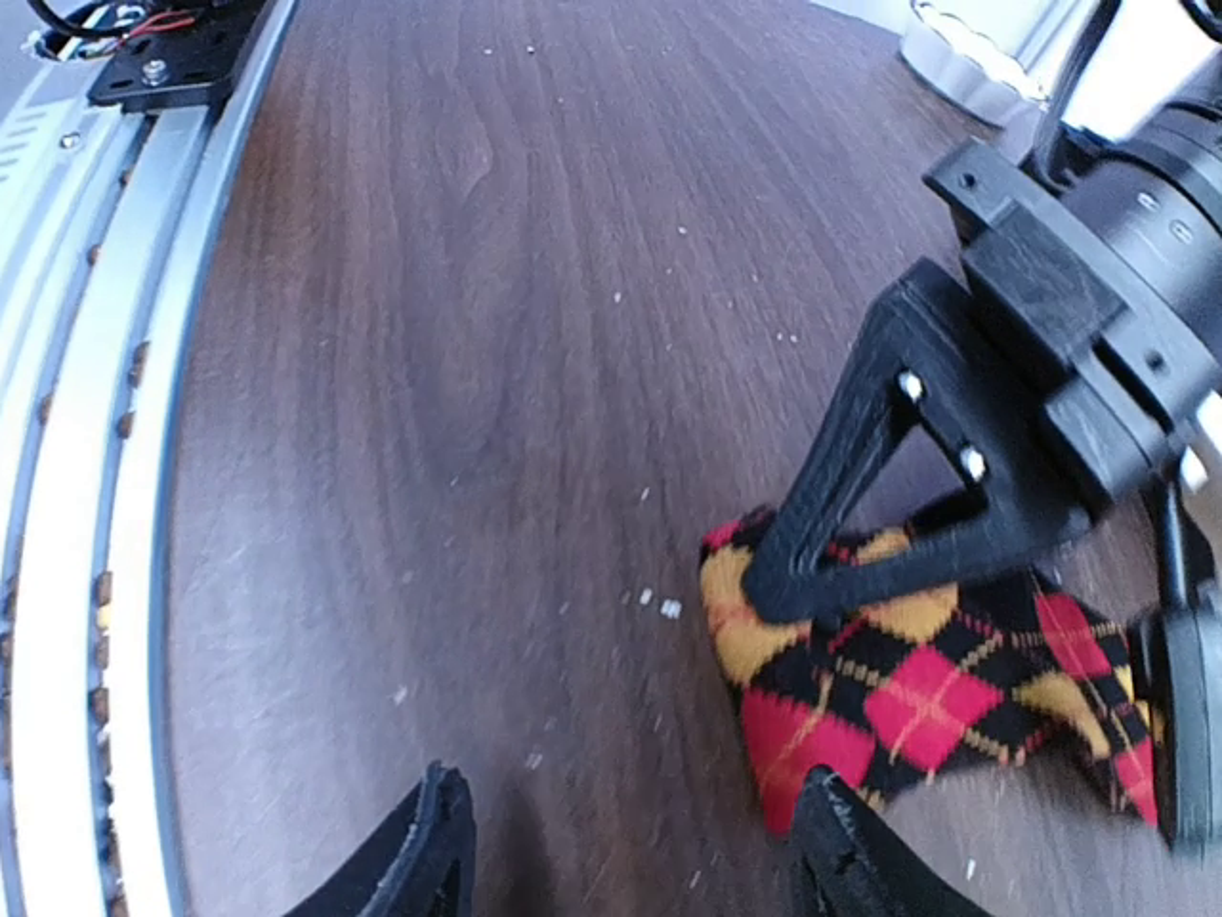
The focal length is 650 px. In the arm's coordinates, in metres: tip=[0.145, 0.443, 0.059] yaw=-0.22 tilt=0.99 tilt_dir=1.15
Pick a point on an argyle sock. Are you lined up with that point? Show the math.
Argyle sock: pixel (944, 679)
Going straight down, the gripper lands at: (572, 804)
Offset right in the image ≈ 0.105 m
Offset up in the image ≈ 0.026 m
Image right, in the arm's axes = (cos(yaw), sin(yaw)) = (cos(-0.22), sin(-0.22)) = (0.976, -0.218)
Image up, in the arm's axes = (-sin(yaw), cos(yaw)) = (0.218, 0.976)
Move = offset right × image right + offset up × image up = 0.105 × (0.976, -0.218) + 0.026 × (0.218, 0.976) = (0.108, 0.002) m
Goal = tip + move = (0.145, 0.443) + (0.108, 0.002) = (0.253, 0.445) m
Length of the move = √(0.108² + 0.002²) = 0.108 m
Lined up (within 0.02 m)? 0.108 ≥ 0.02, so no
